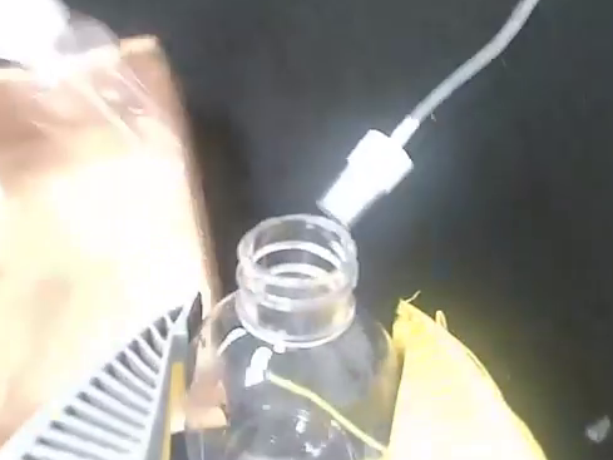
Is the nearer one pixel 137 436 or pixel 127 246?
pixel 137 436

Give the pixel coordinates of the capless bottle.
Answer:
[292,366]

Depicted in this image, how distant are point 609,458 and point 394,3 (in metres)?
0.25

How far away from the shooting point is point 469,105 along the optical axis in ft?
0.99

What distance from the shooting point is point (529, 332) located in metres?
0.27

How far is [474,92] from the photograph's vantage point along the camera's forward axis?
305 millimetres

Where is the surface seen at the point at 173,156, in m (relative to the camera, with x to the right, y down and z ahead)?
(-0.067, -0.037, 0.283)

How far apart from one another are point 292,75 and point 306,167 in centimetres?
5.4

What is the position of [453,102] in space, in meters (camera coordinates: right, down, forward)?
(0.076, -0.067, 0.304)

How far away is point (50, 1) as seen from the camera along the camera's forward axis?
0.580 ft

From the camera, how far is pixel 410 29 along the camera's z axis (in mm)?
315

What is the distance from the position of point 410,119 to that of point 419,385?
218mm

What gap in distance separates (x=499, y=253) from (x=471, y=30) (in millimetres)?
123

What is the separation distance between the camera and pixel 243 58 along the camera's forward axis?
1.037 feet

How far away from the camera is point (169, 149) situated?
0.28 metres

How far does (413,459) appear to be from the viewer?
8.5 centimetres

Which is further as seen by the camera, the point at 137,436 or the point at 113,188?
the point at 113,188
